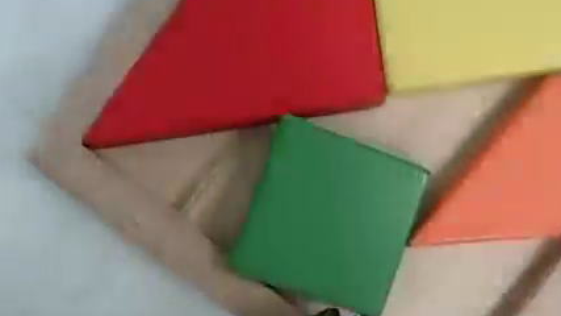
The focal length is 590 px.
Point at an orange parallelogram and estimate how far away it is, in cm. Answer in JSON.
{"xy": [552, 152], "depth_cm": 13.3}
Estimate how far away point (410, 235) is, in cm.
13.7
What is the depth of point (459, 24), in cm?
13.1
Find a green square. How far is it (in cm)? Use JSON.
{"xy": [330, 216], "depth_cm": 13.4}
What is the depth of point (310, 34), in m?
0.132
